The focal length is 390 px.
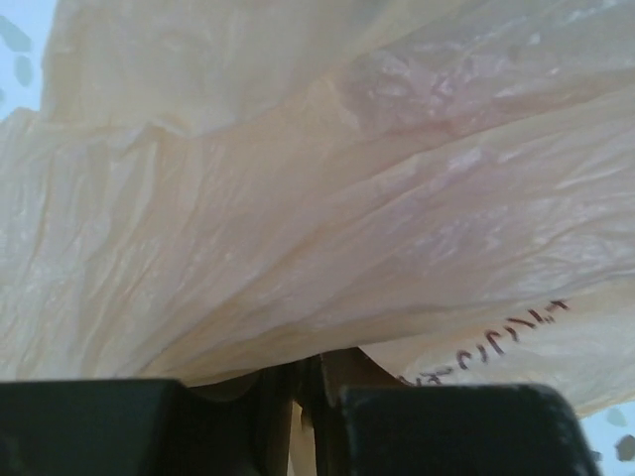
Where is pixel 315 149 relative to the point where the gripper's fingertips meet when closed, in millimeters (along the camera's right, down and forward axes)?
(5, -60, 3)

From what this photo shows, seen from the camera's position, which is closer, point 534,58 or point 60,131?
point 534,58

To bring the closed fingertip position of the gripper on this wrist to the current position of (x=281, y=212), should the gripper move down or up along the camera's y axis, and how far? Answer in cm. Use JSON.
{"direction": "up", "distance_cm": 3.5}

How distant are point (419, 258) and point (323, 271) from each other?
0.03m

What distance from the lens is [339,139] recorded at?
0.492 ft

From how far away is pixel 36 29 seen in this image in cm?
15.4

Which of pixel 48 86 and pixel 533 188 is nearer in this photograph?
pixel 533 188

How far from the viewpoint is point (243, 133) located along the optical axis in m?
0.16

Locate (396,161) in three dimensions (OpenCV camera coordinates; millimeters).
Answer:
(27, -30, 146)

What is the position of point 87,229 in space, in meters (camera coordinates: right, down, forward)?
(-0.104, -0.005, 0.169)

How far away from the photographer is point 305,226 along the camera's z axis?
0.455 feet

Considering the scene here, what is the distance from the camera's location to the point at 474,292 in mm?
126

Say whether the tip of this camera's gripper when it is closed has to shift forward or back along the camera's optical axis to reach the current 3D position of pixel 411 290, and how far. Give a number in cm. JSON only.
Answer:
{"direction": "back", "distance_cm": 2.3}

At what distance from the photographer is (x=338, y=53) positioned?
0.15 meters

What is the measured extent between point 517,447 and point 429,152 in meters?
0.13

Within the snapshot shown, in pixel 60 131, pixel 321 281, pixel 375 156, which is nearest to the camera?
pixel 321 281

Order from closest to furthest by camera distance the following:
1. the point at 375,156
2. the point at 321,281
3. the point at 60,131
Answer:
the point at 321,281 < the point at 375,156 < the point at 60,131

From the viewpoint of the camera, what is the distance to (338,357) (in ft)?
0.29

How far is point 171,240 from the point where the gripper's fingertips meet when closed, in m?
0.06

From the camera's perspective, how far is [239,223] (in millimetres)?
147

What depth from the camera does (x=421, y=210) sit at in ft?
0.44

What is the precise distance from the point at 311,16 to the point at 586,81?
105 millimetres

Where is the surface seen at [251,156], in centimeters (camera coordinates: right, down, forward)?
(-2.9, -3.4, 15.6)

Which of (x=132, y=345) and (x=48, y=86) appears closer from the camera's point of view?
(x=132, y=345)

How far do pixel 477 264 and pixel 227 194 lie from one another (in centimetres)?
9.7

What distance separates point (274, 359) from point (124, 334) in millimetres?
76

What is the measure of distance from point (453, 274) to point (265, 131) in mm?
92
